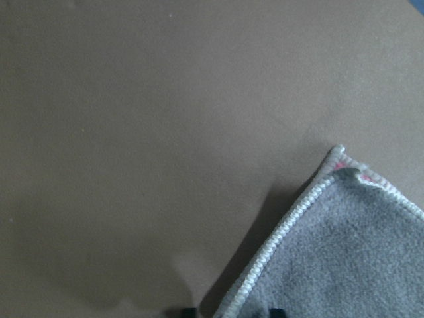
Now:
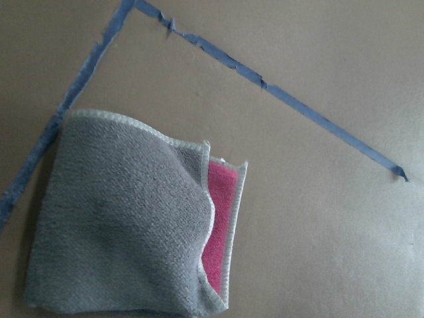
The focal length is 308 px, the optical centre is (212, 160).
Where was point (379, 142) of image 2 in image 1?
out of view
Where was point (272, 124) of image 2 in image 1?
out of view
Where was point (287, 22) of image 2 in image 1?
out of view
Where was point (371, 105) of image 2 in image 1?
out of view
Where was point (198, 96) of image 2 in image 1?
out of view
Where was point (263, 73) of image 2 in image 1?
out of view
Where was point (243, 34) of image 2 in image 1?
out of view
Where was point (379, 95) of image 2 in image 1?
out of view
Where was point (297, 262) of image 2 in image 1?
out of view
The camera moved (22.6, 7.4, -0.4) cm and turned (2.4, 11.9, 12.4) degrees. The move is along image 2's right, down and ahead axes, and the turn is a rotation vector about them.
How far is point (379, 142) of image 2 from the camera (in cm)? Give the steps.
In image 1: out of view, so can't triangulate
Depth by eye ≈ 32.3 cm
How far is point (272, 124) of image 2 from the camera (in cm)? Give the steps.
In image 1: out of view, so can't triangulate
Depth by eye ≈ 27.8 cm
